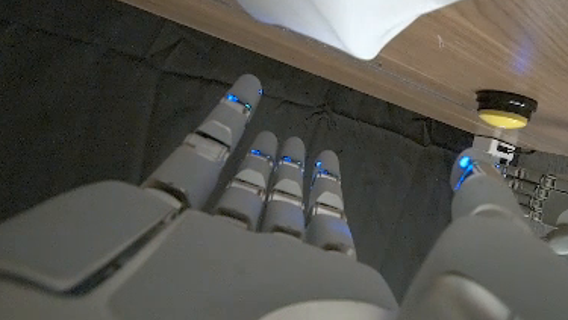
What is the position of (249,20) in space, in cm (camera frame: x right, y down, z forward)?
(-4.4, -18.0, 48.3)

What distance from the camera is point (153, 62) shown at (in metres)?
0.753

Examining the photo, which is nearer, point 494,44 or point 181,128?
point 494,44

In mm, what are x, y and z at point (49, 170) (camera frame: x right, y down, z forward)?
(-451, 18, 769)

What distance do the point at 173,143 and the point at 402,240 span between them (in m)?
0.797

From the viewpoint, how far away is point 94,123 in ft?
2.498

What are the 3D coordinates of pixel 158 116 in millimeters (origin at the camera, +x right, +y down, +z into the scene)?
(-260, -89, 789)

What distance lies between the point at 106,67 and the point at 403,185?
2.796 feet

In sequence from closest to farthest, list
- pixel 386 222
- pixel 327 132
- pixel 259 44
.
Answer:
pixel 259 44, pixel 327 132, pixel 386 222

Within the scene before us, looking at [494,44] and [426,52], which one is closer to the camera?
[494,44]

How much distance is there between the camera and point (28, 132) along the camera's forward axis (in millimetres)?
739

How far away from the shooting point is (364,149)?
0.983 metres

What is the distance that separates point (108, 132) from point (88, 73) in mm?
112

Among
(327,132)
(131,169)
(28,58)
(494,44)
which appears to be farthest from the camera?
(327,132)

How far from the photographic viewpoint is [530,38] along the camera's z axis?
0.250 m

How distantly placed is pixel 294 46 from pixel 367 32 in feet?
1.342

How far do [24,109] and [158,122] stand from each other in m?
0.215

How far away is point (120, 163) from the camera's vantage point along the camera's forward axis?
0.800 metres

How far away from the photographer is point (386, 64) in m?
0.484

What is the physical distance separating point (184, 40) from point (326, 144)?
1.381 ft

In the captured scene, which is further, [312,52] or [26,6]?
[26,6]

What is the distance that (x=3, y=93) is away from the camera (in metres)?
0.708

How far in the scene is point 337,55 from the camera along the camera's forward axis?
1.720 feet
